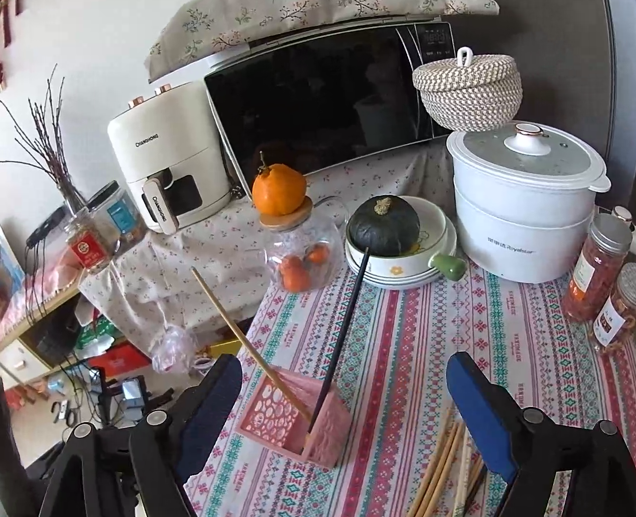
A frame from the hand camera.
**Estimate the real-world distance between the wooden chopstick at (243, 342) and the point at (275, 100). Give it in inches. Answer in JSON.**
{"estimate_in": 15.0}

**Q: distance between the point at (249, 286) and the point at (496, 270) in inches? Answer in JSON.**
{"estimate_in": 20.2}

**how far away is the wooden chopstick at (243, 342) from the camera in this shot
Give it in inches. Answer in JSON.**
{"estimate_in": 10.0}

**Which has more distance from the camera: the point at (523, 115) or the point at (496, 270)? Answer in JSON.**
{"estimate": "point at (523, 115)"}

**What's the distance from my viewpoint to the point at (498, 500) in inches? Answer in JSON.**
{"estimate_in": 6.7}

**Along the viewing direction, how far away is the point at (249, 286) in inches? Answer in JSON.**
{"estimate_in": 26.2}

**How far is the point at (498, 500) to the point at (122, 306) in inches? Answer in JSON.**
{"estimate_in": 32.6}

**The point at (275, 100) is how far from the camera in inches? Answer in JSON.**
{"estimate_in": 17.0}

